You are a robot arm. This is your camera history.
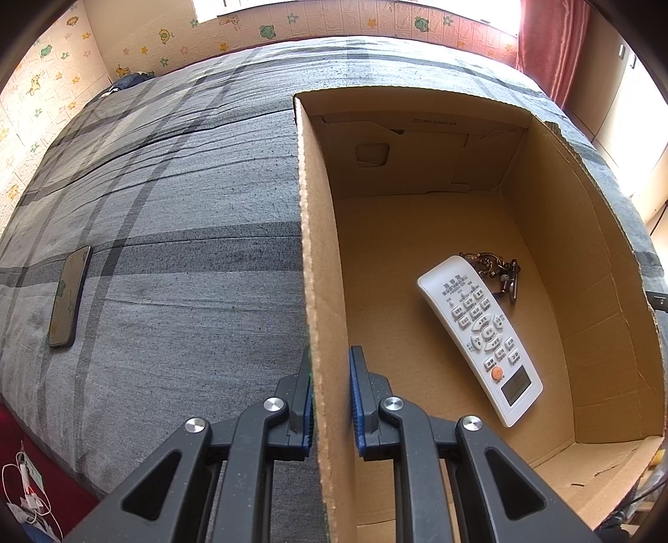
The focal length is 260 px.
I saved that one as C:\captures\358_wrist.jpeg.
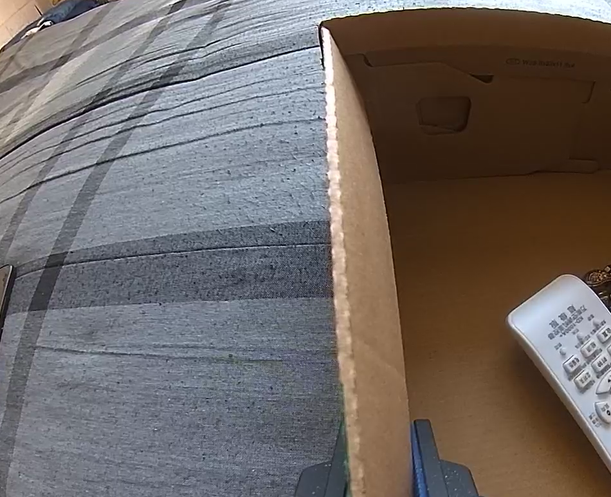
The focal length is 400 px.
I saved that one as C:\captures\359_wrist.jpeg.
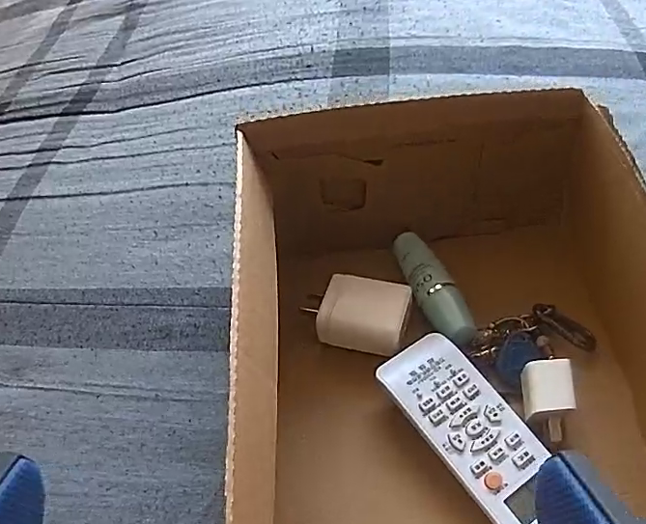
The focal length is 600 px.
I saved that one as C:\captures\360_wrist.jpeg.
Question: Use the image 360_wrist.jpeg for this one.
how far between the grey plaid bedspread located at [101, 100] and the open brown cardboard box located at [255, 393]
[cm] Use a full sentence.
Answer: Taking depth into account, the grey plaid bedspread located at [101, 100] and the open brown cardboard box located at [255, 393] are 47.2 centimeters apart.

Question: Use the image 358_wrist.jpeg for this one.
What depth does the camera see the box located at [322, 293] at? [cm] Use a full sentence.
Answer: The estimated depth of the box located at [322, 293] from the camera is 8.8 centimeters.

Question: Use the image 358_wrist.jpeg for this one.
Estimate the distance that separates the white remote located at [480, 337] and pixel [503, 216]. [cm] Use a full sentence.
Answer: In the real scene, the white remote located at [480, 337] and pixel [503, 216] are separated by 15.5 centimeters, point to point.

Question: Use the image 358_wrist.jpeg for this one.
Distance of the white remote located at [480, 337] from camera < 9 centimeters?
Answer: No.

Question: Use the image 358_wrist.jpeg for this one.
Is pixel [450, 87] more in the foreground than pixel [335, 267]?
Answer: No.

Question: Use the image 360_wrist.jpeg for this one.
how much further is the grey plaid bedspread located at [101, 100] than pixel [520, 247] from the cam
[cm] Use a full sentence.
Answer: The depth gap between pixel [520, 247] and the farther grey plaid bedspread located at [101, 100] is 19.8 centimeters.

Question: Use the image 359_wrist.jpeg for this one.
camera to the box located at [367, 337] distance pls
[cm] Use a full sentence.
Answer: The range from the camera to the box located at [367, 337] is 8.5 centimeters.

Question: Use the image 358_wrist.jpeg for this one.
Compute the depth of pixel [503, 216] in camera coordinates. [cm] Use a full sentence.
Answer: Seen from the camera, pixel [503, 216] lies at a depth of 22.4 centimeters.

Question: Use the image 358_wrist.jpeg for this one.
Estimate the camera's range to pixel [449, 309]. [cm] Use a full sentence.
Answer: The estimated depth of pixel [449, 309] from the camera is 16.3 centimeters.

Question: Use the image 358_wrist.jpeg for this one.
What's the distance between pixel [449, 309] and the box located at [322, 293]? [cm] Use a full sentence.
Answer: The segment joining pixel [449, 309] and the box located at [322, 293] has a length of 11.4 centimeters.

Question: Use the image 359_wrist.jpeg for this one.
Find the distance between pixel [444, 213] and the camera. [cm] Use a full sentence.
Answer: The estimated depth of pixel [444, 213] from the camera is 22.2 centimeters.

